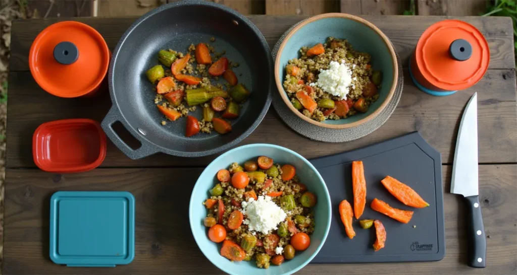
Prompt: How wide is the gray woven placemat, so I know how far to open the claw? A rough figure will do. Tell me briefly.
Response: Best guess: 0.23 m.

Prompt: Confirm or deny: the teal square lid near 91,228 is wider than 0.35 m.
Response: No.

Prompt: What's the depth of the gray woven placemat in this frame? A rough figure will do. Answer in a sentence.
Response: The depth is 1.04 m.

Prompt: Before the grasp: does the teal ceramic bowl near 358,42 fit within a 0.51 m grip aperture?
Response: Yes.

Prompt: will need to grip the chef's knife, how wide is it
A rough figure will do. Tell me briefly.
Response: Close to 0.05 m.

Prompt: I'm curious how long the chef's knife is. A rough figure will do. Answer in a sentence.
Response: It comes to about 0.32 m.

